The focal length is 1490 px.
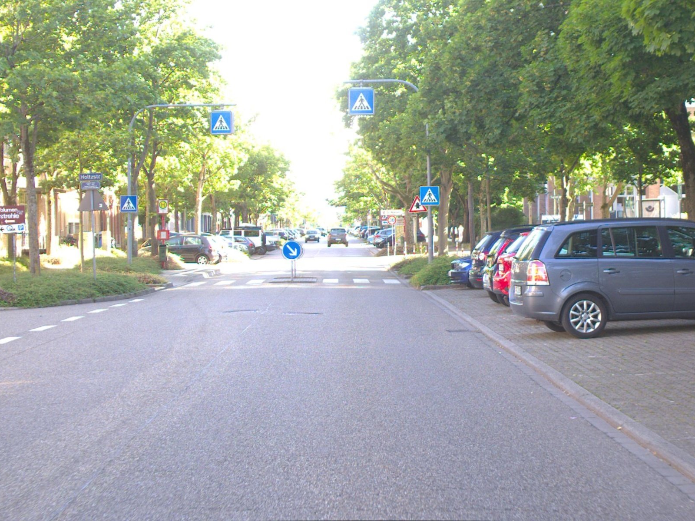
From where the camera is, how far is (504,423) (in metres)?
12.3

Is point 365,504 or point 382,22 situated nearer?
point 365,504

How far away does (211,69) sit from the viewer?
57425mm

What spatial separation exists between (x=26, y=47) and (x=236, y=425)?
27807mm

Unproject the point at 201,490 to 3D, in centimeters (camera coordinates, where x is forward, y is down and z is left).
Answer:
(903, 138, 88)

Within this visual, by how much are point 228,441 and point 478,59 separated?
2518 centimetres

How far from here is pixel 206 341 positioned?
2155 cm

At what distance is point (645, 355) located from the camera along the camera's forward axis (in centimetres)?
1776

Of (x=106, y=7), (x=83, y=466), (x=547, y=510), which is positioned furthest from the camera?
(x=106, y=7)

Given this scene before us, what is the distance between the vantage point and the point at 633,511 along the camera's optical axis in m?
8.46

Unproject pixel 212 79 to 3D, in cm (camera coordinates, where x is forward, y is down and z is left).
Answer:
(6100, -736, 555)

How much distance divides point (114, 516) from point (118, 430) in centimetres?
368

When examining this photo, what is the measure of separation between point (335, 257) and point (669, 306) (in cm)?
2769

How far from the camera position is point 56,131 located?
4037 centimetres

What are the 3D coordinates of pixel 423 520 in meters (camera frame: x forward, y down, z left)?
(8.05, 1.40, -0.41)

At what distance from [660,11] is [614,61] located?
834 centimetres

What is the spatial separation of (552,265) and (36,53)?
21.1 meters

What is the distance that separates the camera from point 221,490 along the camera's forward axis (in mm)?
9065

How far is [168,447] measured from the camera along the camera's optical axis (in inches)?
427

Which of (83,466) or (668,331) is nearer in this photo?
(83,466)

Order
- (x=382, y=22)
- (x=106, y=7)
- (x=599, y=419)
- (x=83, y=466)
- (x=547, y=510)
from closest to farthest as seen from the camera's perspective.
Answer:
(x=547, y=510) → (x=83, y=466) → (x=599, y=419) → (x=106, y=7) → (x=382, y=22)

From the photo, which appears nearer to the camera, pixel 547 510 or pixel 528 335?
pixel 547 510

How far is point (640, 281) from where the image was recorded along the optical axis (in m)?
20.3
